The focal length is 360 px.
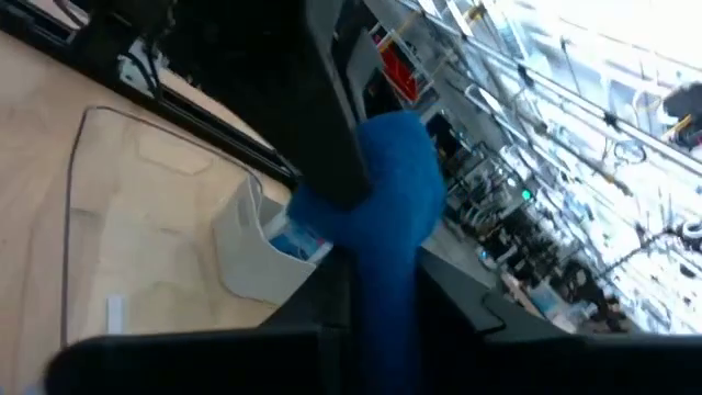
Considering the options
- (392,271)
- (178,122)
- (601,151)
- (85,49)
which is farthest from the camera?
(601,151)

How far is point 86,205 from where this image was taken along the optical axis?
13.16 inches

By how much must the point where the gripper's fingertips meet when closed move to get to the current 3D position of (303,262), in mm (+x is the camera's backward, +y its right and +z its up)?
(-286, -65, -53)

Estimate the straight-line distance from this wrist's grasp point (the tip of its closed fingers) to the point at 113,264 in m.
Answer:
0.305

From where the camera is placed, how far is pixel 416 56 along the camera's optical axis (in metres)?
4.785

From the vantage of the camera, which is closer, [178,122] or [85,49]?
[85,49]

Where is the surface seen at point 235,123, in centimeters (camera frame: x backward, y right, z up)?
(-70.5, -23.3, 15.0)

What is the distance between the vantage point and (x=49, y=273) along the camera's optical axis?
0.882 feet

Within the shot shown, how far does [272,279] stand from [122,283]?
0.147 meters

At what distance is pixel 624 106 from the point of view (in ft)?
12.028

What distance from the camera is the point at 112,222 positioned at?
344 mm

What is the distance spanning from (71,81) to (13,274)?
0.304 metres

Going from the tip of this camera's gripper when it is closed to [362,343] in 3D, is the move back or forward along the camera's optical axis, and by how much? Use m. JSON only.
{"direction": "back", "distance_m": 0.026}

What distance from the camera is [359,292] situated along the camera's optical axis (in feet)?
0.282

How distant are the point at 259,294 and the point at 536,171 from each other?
4962 mm

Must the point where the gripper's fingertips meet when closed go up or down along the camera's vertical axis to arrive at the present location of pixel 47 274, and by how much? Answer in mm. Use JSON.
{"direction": "down", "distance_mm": 39}

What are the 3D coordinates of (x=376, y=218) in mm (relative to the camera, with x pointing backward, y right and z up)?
(-95, 7, -5)

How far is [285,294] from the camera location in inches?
16.69

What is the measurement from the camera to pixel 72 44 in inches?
18.19

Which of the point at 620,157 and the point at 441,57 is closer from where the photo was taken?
the point at 620,157

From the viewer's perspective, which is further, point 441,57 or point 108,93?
point 441,57

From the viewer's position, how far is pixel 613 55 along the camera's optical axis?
3.529 metres

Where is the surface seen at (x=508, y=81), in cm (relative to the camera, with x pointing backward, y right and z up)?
(-457.0, 202.2, 151.8)

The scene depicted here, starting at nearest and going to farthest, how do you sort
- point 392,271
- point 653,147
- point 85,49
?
point 392,271, point 85,49, point 653,147

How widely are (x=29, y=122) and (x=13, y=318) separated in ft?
0.723

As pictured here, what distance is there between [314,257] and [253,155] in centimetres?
30.2

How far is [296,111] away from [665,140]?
461.6cm
